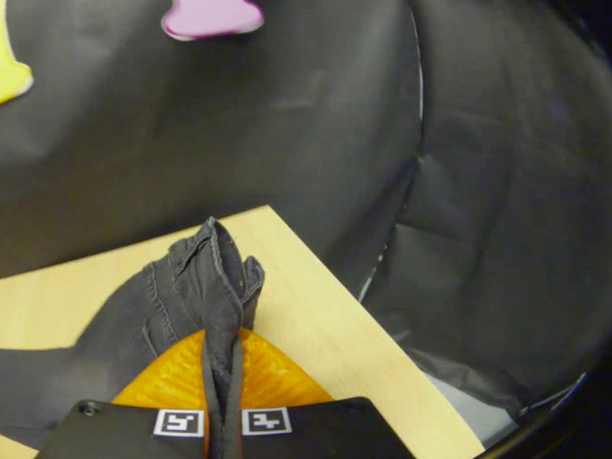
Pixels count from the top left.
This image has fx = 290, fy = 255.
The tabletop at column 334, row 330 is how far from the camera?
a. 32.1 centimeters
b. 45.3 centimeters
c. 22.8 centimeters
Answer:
a. 32.1 centimeters
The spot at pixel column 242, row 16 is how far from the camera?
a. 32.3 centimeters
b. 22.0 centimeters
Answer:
a. 32.3 centimeters
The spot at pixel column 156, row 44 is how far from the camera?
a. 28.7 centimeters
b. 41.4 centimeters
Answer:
a. 28.7 centimeters
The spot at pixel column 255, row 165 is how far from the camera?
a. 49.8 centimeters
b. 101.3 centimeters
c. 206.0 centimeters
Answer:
a. 49.8 centimeters
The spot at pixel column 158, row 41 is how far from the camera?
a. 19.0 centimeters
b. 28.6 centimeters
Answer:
b. 28.6 centimeters
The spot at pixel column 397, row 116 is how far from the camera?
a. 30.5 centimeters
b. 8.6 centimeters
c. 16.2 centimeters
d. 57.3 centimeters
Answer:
d. 57.3 centimeters
